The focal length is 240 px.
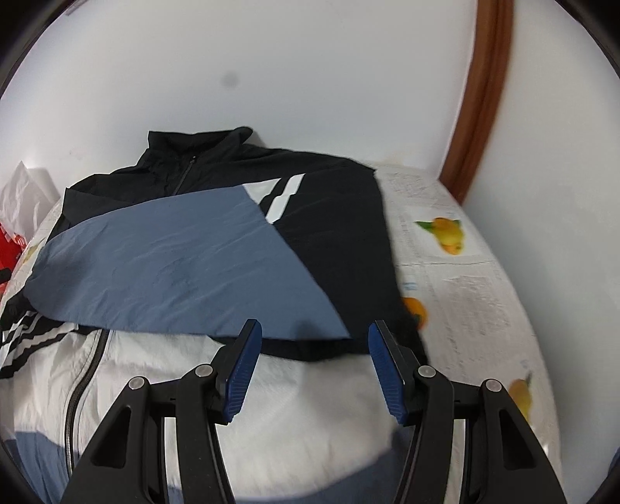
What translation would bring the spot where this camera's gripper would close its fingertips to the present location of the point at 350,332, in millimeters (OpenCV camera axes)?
(24, 12, 34)

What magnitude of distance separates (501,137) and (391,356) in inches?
18.10

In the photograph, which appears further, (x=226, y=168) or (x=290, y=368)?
(x=226, y=168)

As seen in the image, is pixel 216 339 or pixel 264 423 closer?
pixel 264 423

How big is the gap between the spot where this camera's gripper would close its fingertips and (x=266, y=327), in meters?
0.05

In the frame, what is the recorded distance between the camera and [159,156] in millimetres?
327

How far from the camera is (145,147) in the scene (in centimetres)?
34.5

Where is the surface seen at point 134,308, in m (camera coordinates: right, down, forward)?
(-0.161, 0.040, 0.167)

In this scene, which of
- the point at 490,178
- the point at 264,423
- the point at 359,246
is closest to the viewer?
the point at 264,423

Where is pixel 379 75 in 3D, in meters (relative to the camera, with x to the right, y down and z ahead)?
(0.111, -0.319, 0.303)

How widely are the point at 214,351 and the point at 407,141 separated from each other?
0.47 meters

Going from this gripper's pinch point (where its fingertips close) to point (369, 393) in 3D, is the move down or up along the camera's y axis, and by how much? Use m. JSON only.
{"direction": "down", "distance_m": 0.059}

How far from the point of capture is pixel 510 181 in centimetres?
29.7

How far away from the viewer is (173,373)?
15.1 cm

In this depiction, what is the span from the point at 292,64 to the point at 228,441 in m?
0.47

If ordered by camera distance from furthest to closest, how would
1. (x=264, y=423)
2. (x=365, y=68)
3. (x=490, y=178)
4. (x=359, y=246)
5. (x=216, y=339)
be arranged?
(x=490, y=178)
(x=365, y=68)
(x=359, y=246)
(x=216, y=339)
(x=264, y=423)

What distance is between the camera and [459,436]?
0.13m

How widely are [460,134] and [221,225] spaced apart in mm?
459

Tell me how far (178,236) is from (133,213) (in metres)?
0.10

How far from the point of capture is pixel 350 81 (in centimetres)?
31.3

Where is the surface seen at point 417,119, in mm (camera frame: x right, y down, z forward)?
(195, -272, 365)

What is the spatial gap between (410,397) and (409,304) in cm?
16.9

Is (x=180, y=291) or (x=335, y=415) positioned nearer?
(x=335, y=415)

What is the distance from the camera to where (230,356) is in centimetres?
7.8

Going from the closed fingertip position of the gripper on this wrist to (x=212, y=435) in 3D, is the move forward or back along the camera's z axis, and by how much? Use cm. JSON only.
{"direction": "back", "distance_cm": 8.4}

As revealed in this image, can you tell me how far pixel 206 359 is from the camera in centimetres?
16.5

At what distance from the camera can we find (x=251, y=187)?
0.997ft
